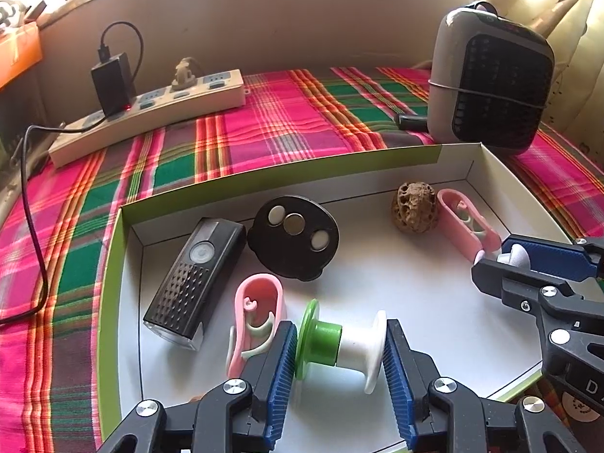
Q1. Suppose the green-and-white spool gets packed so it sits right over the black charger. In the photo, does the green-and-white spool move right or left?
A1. Left.

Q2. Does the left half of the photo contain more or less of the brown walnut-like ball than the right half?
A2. Less.

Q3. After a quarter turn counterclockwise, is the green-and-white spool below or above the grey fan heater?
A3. Below.

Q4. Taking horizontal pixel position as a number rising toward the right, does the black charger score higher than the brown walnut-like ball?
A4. No.

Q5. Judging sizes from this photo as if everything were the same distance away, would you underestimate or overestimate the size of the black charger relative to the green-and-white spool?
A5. Underestimate.

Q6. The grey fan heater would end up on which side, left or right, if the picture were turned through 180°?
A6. Left.

